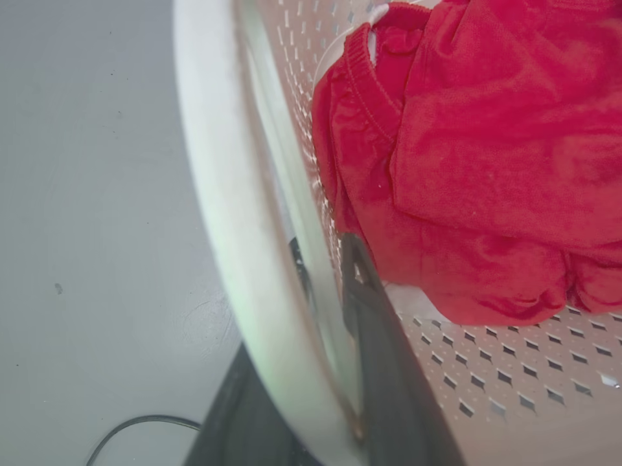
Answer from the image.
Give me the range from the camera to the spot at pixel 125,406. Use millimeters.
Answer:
340 millimeters
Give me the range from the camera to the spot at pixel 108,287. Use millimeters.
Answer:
331 millimeters
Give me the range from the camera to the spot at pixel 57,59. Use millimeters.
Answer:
354 millimeters
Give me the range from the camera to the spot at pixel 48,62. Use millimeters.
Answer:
355 millimeters
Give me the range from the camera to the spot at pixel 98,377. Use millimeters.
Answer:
340 millimeters
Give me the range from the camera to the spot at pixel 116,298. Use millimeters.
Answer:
331 millimeters
